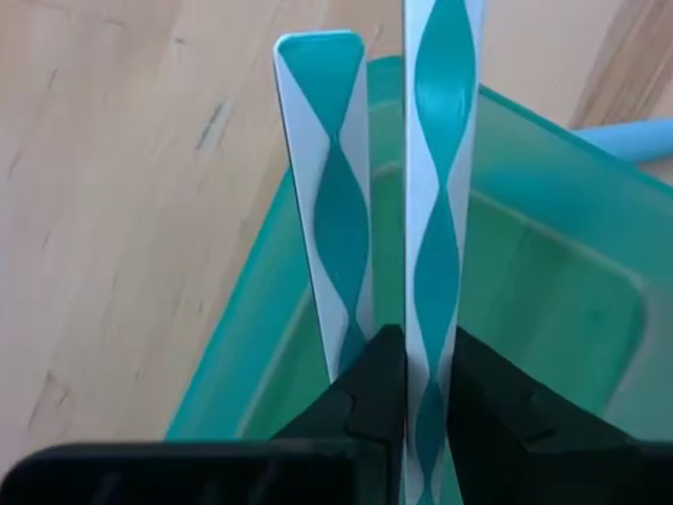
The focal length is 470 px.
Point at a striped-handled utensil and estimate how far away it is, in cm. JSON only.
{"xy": [319, 58], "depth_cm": 7.7}
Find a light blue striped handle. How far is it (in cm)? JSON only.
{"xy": [655, 138], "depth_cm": 14.5}
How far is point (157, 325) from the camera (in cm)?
15.5
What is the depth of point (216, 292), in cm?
15.4
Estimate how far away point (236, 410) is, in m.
0.157
